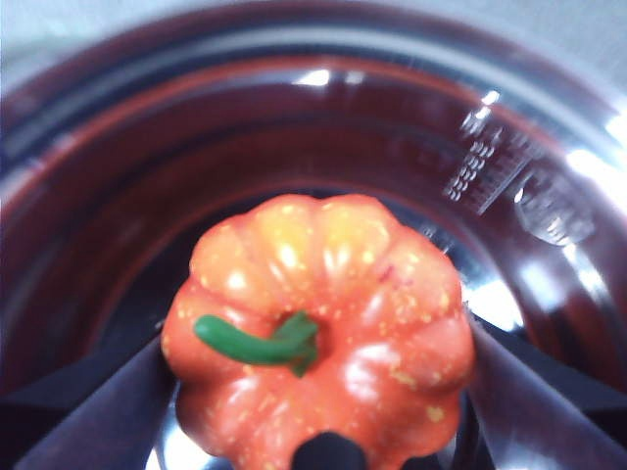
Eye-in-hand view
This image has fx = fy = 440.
Need the farther of the pumpkin located at (323, 324) and point (419, 214) from the camera. Answer in a sentence. Of the pumpkin located at (323, 324) and point (419, 214), the camera is farther from point (419, 214).
Could you estimate how far point (204, 226) is from the camera, in inches? Answer in a sentence. Relative to the camera, point (204, 226) sits at a depth of 7.7 in.
Tell me the distance from the camera to the pot located at (295, 109). In inches, please. Answer in a sentence. Along the camera's viewing axis, the pot located at (295, 109) is 6.7 in out.
Camera-wise, point (571, 147) or point (461, 305), which is closer? Answer in a sentence. Of point (571, 147) and point (461, 305), the one in front from the camera's view is point (461, 305).
Depth to point (116, 57), please. In inches, please. Answer in a sentence. The estimated depth of point (116, 57) from the camera is 5.8 in.
What's the distance to point (438, 152) from the camera position, in inches? Answer in a sentence. Measured from the camera, point (438, 152) is 6.7 in away.
Let me know the depth of point (509, 126). In inches, please. Answer in a sentence. Point (509, 126) appears at a camera distance of 6.0 in.
how far is it point (461, 305) to the pot located at (295, 109)
In inches, please. Answer in a sentence. The distance of point (461, 305) from the pot located at (295, 109) is about 3.8 in.
